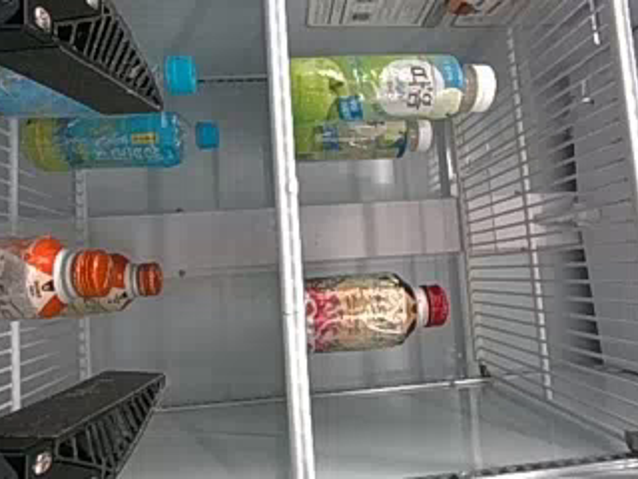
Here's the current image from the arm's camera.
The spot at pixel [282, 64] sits 31.5 centimeters from the camera.
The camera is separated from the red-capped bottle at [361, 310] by 35.8 centimeters.
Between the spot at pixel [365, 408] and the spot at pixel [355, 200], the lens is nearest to the spot at pixel [365, 408].
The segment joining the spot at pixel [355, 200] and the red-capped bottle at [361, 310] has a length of 33.9 centimeters.
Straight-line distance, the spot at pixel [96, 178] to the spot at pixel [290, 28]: 35.9 centimeters.
